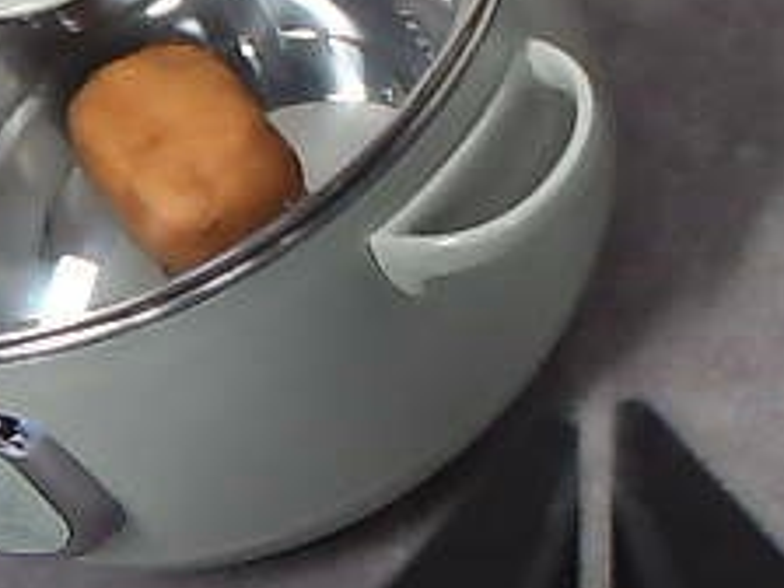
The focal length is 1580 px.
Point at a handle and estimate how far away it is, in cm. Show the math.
Location: (407, 257)
Edges: (410, 292), (587, 71)
Size in pixels = sqrt((587 - 410)^2 + (292 - 71)^2) = 283 px
Actual size: about 7.2 cm
Distance = focal length * actual size / size in pixels = 1580 * 7.2 / 283 = 40.2 cm
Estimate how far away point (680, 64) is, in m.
0.563
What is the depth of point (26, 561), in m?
0.492
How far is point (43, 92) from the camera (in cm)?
51.2
